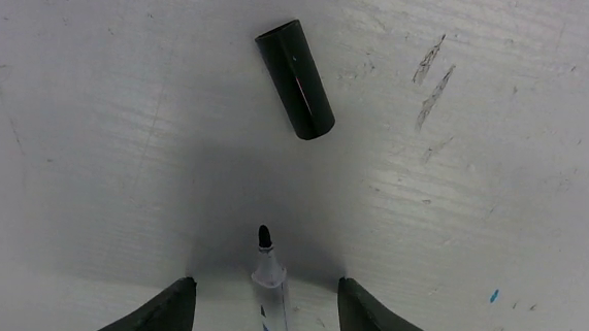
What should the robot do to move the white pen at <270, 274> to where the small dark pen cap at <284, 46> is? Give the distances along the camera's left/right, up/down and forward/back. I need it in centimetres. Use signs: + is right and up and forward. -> 0.6, 6.6, -4.5
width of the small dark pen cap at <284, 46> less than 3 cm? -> yep
